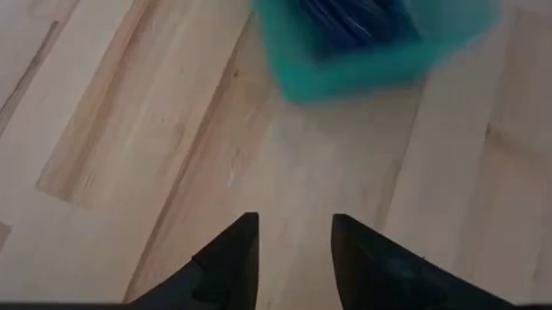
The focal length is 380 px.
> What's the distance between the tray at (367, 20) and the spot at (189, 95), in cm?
14.3 centimeters
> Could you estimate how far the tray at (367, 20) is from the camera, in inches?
11.1 inches
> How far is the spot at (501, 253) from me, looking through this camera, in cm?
25.7 centimeters
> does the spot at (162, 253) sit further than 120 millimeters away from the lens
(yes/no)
yes
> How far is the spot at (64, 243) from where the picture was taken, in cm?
24.3 centimeters
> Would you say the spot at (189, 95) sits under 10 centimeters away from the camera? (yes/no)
no
